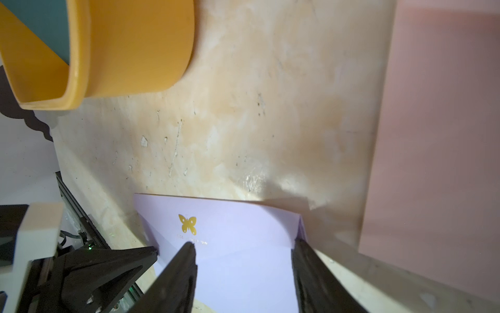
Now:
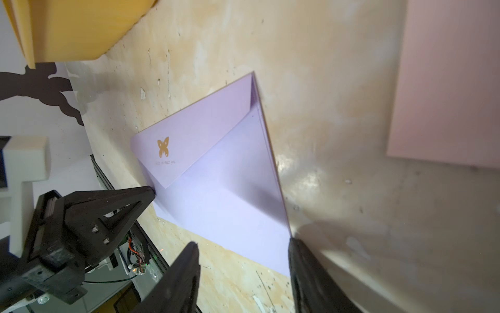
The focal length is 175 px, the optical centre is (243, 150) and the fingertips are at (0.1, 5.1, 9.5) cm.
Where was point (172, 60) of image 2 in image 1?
[184, 128]
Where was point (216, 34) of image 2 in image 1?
[231, 128]
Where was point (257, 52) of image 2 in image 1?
[267, 154]
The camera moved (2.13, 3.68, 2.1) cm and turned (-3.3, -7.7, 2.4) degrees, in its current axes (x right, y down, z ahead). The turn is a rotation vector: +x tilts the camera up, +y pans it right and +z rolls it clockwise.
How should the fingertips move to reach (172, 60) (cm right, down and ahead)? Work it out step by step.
Match in image 1: (184, 128)
Lens distortion: small, but non-square pixels can throw off triangulation
Depth by eye ≈ 12.6 cm
Right of the camera ≈ -5.2 cm
Down from the camera ≈ -6.0 cm
Offset = (right, down, depth) - fingertips = (-5.2, -6.0, 12.6) - (0.1, 5.1, 9.5) = (-5.3, -11.1, 3.1) cm
If I closed now, would that point be between the fingertips? no
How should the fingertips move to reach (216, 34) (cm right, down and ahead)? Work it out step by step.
Match in image 1: (231, 128)
Lens distortion: small, but non-square pixels can throw off triangulation
Depth by eye ≈ 9.3 cm
Right of the camera ≈ -1.4 cm
Down from the camera ≈ -5.7 cm
Offset = (right, down, depth) - fingertips = (-1.4, -5.7, 9.3) - (0.1, 5.1, 9.5) = (-1.5, -10.8, -0.2) cm
If I closed now, would that point be between the fingertips? no
